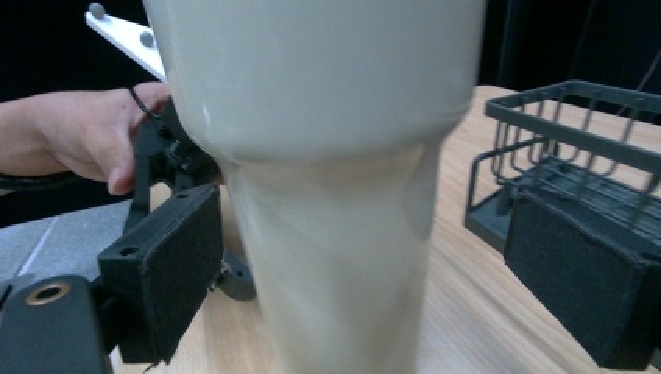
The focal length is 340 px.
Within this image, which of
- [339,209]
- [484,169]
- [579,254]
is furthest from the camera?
[484,169]

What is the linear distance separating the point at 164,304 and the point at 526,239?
0.084 m

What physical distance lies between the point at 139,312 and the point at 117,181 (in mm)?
170

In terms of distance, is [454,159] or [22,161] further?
[454,159]

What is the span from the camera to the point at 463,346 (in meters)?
0.188

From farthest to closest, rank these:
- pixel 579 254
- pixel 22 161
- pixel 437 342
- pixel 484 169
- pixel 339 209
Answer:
1. pixel 484 169
2. pixel 22 161
3. pixel 437 342
4. pixel 339 209
5. pixel 579 254

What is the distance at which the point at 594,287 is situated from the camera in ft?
0.215

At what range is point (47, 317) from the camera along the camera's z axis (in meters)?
0.053

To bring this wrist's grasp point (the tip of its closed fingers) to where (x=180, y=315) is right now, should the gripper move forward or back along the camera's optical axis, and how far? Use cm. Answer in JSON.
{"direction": "back", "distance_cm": 4.1}

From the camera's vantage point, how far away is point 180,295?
7.1 cm

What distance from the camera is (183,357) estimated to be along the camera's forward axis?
0.197 meters

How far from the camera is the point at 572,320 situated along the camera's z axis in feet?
0.234

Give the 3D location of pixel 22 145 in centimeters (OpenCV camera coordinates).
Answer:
(-22.2, -3.0, 24.3)

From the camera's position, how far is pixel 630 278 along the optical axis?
5.9 centimetres

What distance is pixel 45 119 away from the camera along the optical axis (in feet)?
0.748

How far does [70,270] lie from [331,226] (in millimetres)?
1651

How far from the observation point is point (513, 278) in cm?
22.7

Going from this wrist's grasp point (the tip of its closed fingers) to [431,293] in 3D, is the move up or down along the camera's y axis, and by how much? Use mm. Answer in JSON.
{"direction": "down", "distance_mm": 64}

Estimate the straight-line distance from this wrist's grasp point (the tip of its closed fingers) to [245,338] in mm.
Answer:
138

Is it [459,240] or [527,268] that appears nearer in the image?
[527,268]

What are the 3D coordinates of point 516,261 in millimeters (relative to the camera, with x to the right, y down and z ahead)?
(49, 20, 89)

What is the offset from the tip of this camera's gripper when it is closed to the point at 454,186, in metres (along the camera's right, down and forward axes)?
(0.115, -0.007, 0.224)

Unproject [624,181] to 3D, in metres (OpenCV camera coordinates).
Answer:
(0.277, -0.005, 0.316)

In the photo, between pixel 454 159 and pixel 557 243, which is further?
pixel 454 159

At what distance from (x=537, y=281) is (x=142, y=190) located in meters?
0.191

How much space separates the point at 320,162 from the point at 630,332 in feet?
0.238

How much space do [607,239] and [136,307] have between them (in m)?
0.088
